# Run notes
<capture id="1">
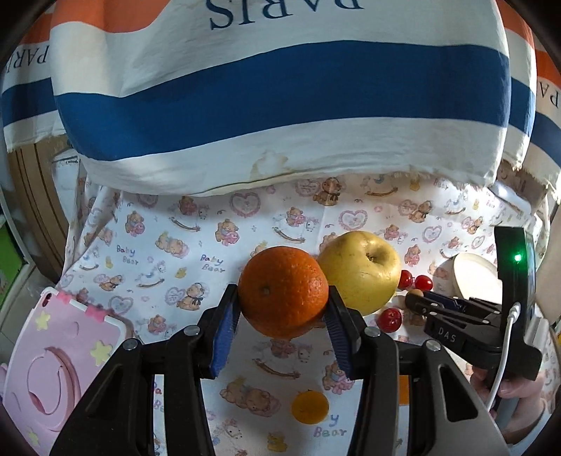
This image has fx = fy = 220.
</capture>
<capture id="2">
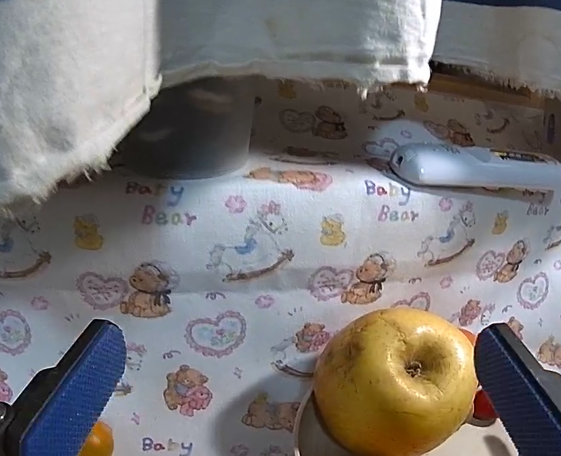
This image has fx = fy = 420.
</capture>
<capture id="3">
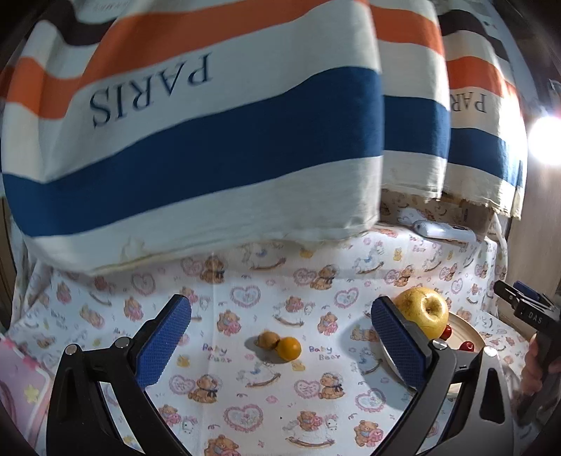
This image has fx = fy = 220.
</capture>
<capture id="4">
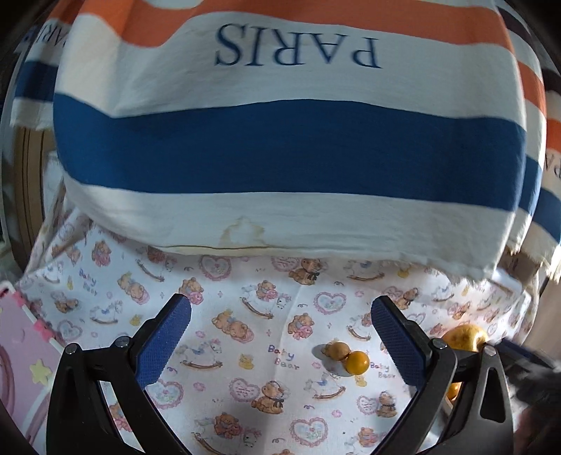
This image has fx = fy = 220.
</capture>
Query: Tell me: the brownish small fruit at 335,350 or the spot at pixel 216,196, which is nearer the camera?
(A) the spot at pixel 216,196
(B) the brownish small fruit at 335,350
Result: (A)
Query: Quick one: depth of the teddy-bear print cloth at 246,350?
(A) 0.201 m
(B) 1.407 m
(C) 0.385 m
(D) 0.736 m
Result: (A)
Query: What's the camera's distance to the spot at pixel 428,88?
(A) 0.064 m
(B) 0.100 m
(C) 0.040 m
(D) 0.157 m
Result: (B)
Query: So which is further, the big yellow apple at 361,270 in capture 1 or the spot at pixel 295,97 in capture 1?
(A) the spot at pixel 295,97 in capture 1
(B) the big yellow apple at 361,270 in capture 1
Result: (B)
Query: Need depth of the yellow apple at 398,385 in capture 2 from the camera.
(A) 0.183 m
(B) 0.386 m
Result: (A)
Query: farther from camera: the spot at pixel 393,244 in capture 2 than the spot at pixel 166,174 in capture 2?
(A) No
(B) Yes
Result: (B)
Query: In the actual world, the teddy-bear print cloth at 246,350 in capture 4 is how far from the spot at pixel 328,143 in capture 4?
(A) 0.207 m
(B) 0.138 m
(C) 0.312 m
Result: (A)
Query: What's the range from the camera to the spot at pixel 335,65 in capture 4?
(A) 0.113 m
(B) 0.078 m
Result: (A)
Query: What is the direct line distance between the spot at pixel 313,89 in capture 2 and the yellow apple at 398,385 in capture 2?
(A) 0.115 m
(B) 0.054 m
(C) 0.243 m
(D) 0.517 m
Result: (C)
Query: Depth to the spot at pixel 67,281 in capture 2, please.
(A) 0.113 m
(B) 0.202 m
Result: (B)
